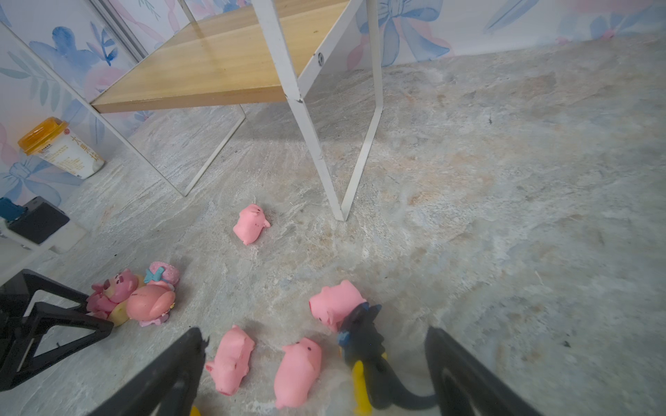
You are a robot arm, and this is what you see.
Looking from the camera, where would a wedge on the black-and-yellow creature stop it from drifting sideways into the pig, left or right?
Left
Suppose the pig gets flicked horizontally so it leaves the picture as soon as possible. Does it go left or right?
Left
